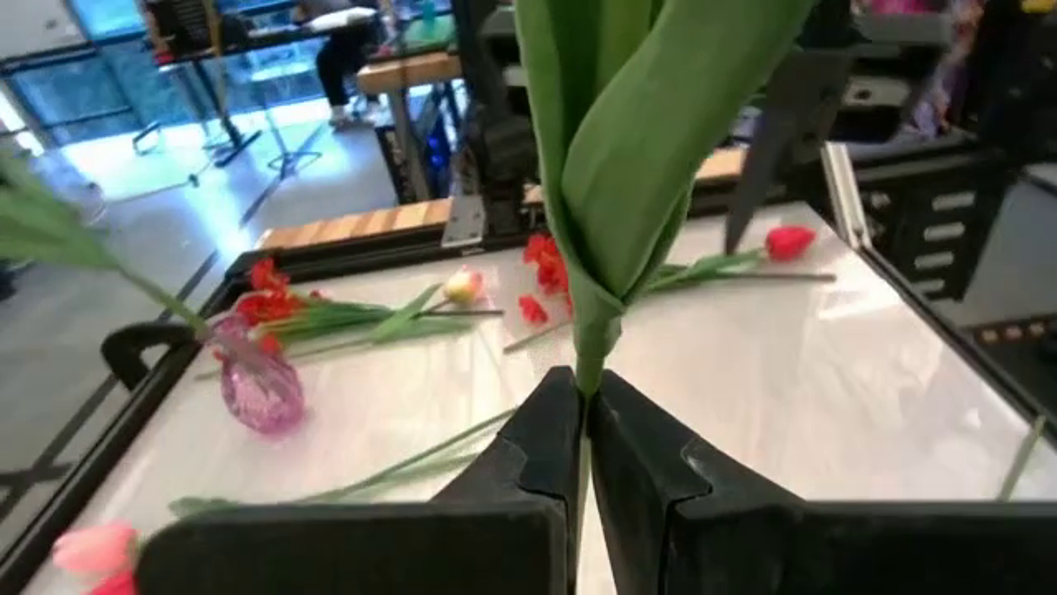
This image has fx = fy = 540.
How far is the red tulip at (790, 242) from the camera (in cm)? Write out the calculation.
Physical size ≈ 4.7 cm
Edge pixels: (765, 242), (811, 242)
Apparent size = 811 − 765 = 46 px
Distance from the camera = focal length × physical size / apparent size = 540 × 4.7 / 46 = 55.2 cm
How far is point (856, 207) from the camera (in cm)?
56.4
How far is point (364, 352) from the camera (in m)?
0.55
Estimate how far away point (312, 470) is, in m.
0.43
